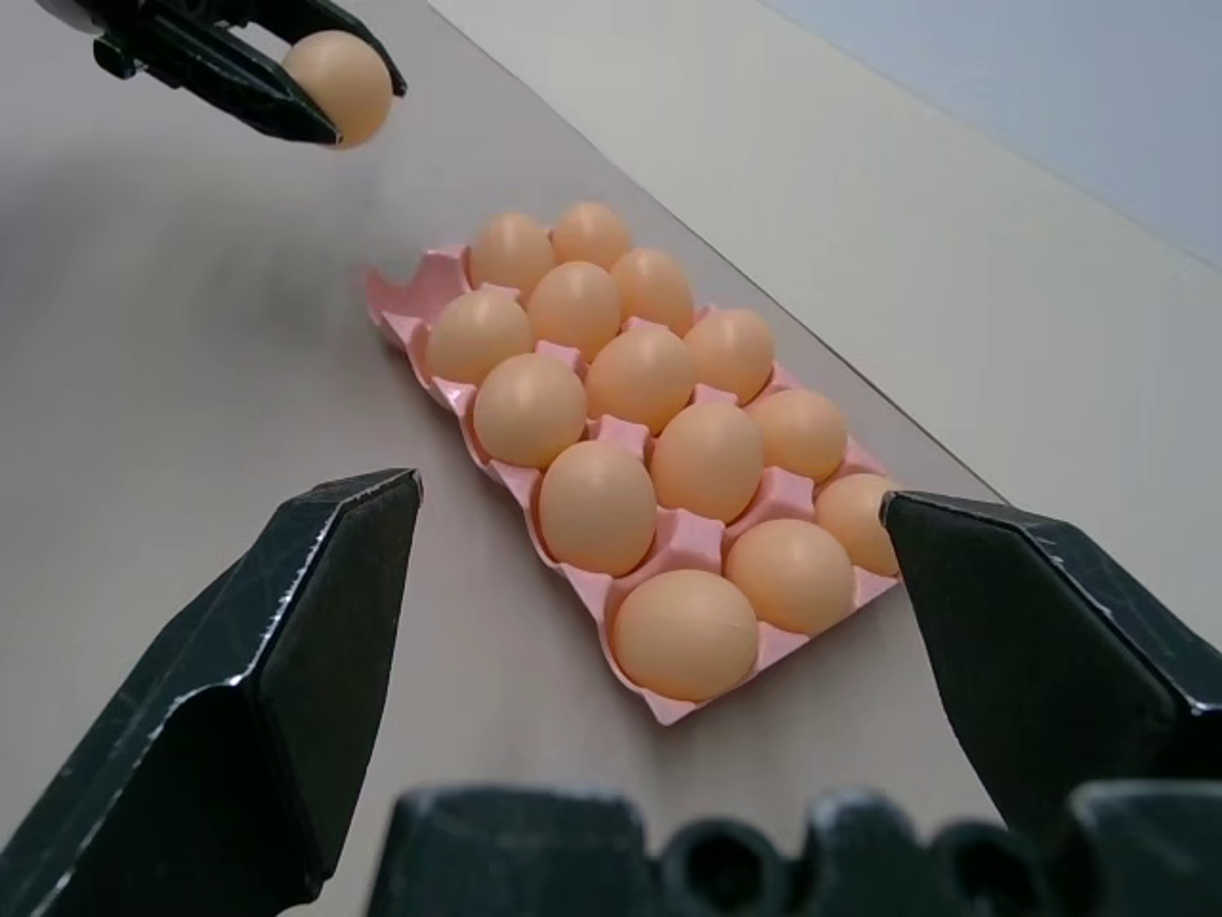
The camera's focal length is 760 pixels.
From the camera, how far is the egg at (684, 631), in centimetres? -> 21.9 cm
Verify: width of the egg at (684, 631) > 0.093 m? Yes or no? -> no
